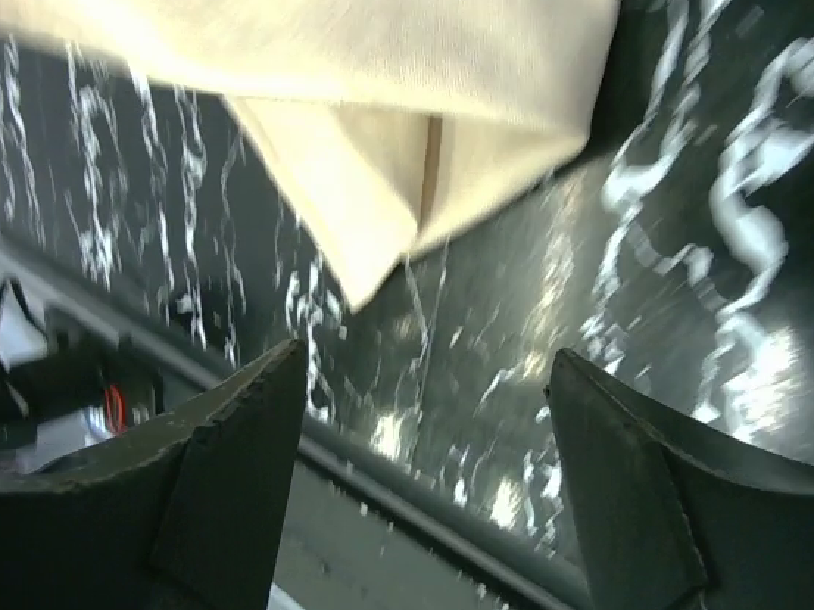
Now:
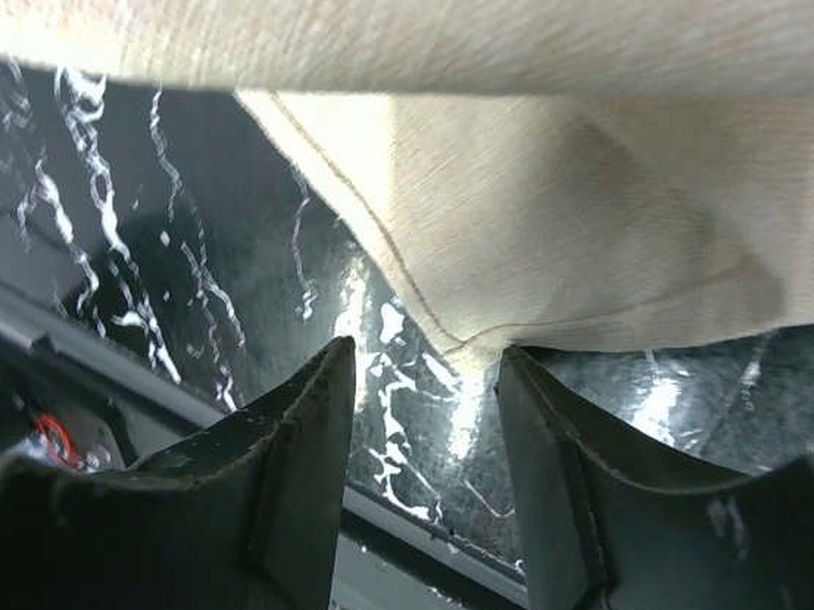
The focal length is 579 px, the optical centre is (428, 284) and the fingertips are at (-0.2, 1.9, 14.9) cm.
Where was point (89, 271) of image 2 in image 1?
[171, 276]
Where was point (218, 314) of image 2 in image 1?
[234, 290]
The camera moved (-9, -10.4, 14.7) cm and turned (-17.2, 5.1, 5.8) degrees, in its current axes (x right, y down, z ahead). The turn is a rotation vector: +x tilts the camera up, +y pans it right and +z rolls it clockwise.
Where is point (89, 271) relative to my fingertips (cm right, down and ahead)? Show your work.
Match in image 1: (171, 276)
Lens distortion: small
With the camera's turn undone = (171, 276) rotated by (17.2, -5.1, -5.8) degrees = (84, 124)
Disparity in y = 124 - 271 = -147 px
Pixels from centre = 124 - 284 = -160 px
Depth = (focal length × move down - pixels from centre × move ahead) / disparity = (579 × (-10.4) - (-160) × 14.7) / (-147) = (-6021.6 - (-2352)) / (-147) = -3669.6 / (-147) = 25.0 cm
Right of the camera ≈ -14.8 cm
Down from the camera ≈ -0.6 cm
From the fingertips = (right, down, depth) - fingertips = (-14.8, -0.6, 25.0) - (-0.2, 1.9, 14.9) = (-14.6, -2.5, 10.1) cm
If I closed now, would that point be between the fingertips? no
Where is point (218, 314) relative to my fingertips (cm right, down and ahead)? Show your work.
Match in image 1: (234, 290)
Lens distortion: small
With the camera's turn undone = (234, 290) rotated by (17.2, -5.1, -5.8) degrees = (158, 133)
Disparity in y = 133 - 314 = -181 px
Pixels from centre = 133 - 284 = -151 px
Depth = (focal length × move down - pixels from centre × move ahead) / disparity = (579 × (-10.4) - (-151) × 14.7) / (-181) = (-6021.6 - (-2219.7)) / (-181) = -3801.9 / (-181) = 21.0 cm
Right of the camera = (x - centre x) × depth / focal length = (218 - 428) × 21.0 / 579 = -7.6 cm
Down from the camera = (y - centre y) × depth / focal length = (314 - 284) × 21.0 / 579 = 1.1 cm
From the fingertips = (right, down, depth) - fingertips = (-7.6, 1.1, 21.0) - (-0.2, 1.9, 14.9) = (-7.4, -0.8, 6.1) cm
If I closed now, would that point be between the fingertips? no
